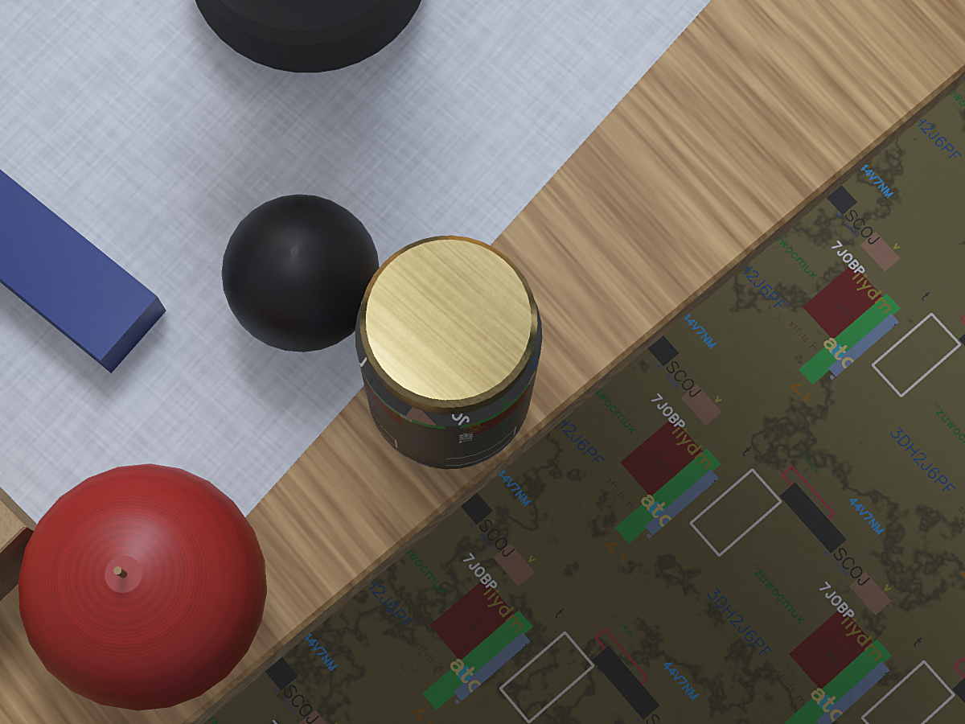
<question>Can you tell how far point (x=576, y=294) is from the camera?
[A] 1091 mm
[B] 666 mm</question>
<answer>B</answer>
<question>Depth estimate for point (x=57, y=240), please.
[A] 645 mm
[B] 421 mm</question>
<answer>A</answer>
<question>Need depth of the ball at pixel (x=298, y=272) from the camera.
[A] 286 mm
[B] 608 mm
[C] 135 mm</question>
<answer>B</answer>
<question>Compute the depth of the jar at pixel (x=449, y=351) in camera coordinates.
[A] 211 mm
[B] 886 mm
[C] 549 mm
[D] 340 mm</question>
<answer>C</answer>
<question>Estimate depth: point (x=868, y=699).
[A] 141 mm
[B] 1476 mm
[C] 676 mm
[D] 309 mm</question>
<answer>B</answer>
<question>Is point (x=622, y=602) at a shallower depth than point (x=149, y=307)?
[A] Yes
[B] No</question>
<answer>B</answer>
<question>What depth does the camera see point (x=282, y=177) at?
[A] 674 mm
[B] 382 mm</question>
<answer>A</answer>
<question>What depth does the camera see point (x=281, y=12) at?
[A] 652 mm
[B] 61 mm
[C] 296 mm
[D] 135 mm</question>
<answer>A</answer>
